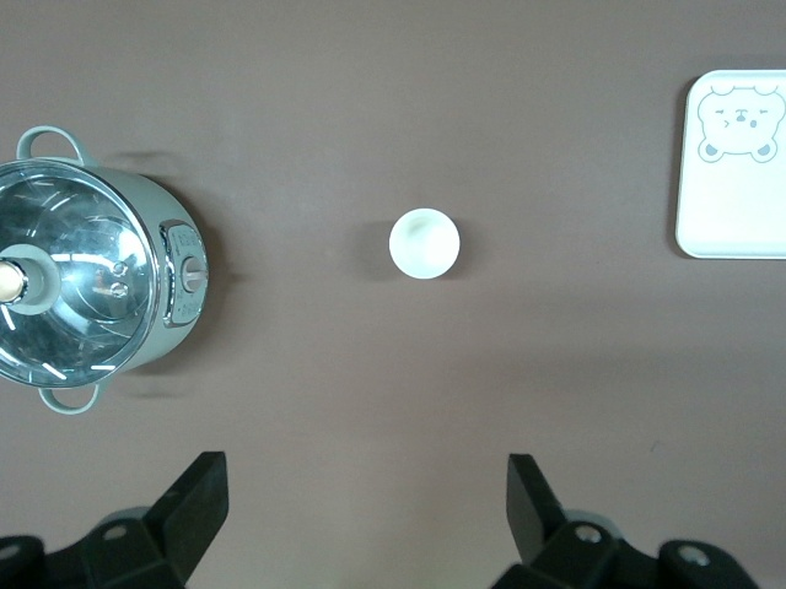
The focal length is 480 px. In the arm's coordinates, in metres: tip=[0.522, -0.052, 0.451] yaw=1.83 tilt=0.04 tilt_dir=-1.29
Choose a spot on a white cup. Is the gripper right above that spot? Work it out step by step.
White cup: at (424, 238)
Spot straight below the gripper: (404, 316)
Offset right in the image ≈ 0.024 m
Offset up in the image ≈ 0.096 m
Image right, in the arm's axes = (cos(yaw), sin(yaw)) = (cos(1.83), sin(1.83)) = (-0.256, 0.967)
Image up, in the arm's axes = (-sin(yaw), cos(yaw)) = (-0.967, -0.256)
Move = offset right × image right + offset up × image up = 0.024 × (-0.256, 0.967) + 0.096 × (-0.967, -0.256) = (-0.099, -0.001) m
Target = tip + move = (0.522, -0.052) + (-0.099, -0.001) = (0.423, -0.053) m
Distance to move = √((-0.099)² + (-0.001)²) = 0.099 m
Lined up (within 0.02 m)? 0.099 ≥ 0.02, so no
